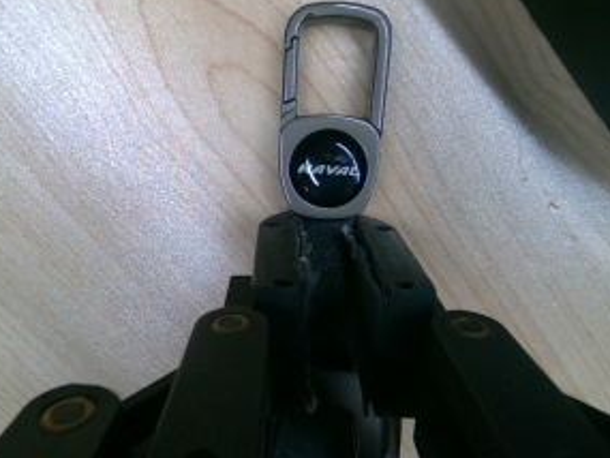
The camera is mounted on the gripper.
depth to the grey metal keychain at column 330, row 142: 3.2 in
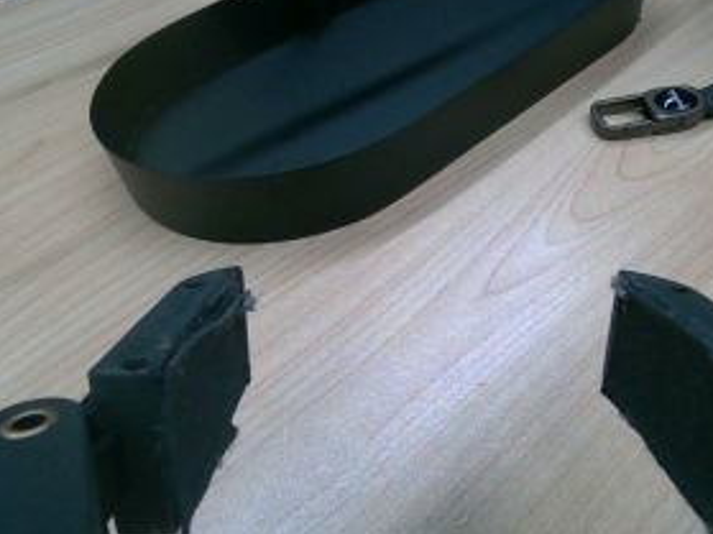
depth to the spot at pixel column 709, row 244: 7.0 in
